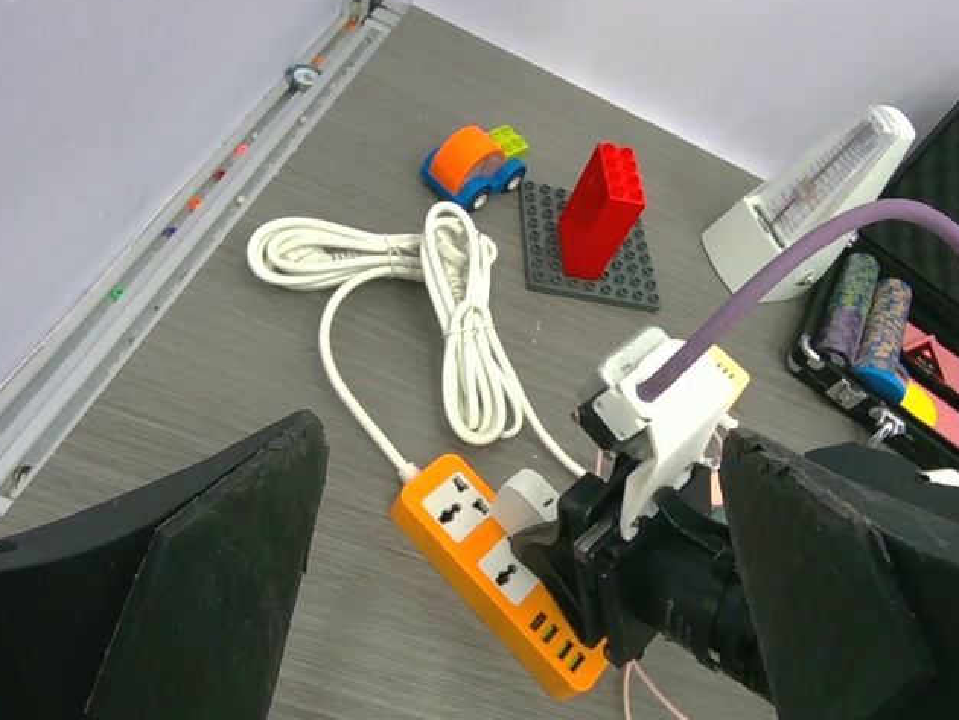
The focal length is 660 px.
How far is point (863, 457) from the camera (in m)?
0.211
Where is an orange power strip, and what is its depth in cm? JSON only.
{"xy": [440, 510], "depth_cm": 39.6}
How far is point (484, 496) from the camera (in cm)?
41.1
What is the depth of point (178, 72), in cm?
47.2
